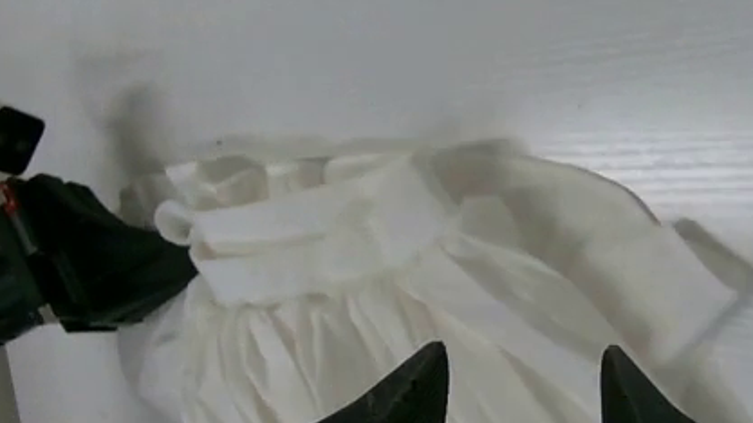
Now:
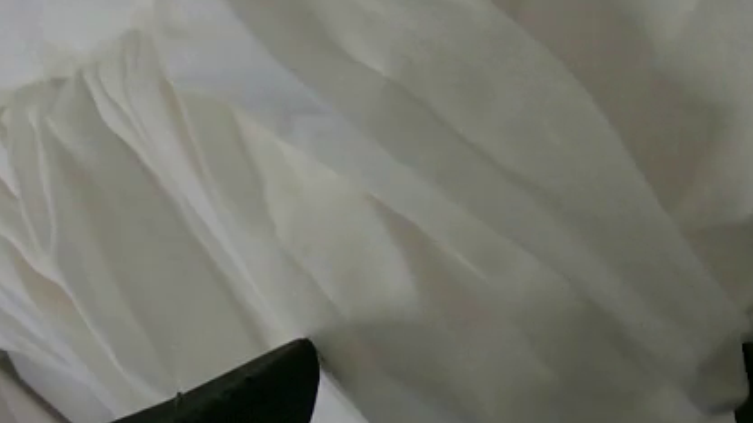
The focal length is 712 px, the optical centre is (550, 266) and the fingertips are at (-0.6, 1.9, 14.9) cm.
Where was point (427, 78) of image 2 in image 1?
[545, 303]
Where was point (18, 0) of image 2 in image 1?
[305, 255]
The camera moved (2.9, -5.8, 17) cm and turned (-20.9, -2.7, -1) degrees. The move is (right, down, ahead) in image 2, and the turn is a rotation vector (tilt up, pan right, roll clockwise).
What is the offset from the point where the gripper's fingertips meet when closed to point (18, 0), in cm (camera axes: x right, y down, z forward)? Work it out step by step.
In image 1: (305, 255)
Lens distortion: small
With the camera's turn undone = (305, 255) rotated by (20.9, 2.7, 1) degrees = (328, -21)
Disparity in x = 328 - 18 = 310 px
Pixels from centre = 328 - 550 = -222 px
Depth = (focal length · move right - pixels from centre · move ahead) / disparity = (712 · 2.9 - (-222) · 17) / 310 = (2064.8 - (-3774)) / 310 = 5838.8 / 310 = 18.8 cm
Right of the camera ≈ -14.3 cm
Down from the camera ≈ -7.1 cm
Offset = (right, down, depth) - fingertips = (-14.3, -7.1, 18.8) - (-0.6, 1.9, 14.9) = (-13.7, -9.0, 3.9) cm
Would the fingertips close on that exact spot? no
